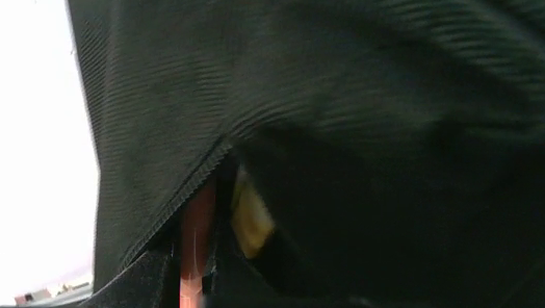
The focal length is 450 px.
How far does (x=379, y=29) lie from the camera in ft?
0.252

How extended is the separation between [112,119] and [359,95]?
2.66 inches

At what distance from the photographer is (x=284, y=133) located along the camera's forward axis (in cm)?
8.7

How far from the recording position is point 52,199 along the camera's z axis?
2.170 feet

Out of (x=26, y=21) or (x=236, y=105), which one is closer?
(x=236, y=105)

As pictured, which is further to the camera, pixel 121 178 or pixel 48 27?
pixel 48 27

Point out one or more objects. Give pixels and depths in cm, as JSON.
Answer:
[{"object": "red strip", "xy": [196, 219], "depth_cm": 12.1}]

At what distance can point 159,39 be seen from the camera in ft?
0.352

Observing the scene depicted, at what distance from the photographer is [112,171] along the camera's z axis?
11.7 centimetres

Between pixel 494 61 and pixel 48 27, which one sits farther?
pixel 48 27

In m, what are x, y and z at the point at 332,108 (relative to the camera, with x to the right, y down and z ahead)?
(0.010, -0.008, 0.081)

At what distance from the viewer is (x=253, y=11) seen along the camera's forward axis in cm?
9.3

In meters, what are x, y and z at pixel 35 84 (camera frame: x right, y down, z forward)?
(-0.303, -0.089, 0.550)

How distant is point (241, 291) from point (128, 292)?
0.021 metres

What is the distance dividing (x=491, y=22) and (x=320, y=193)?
45mm

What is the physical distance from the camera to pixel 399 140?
0.081 m

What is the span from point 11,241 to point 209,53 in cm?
71.8

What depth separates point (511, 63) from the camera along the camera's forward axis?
6.9cm
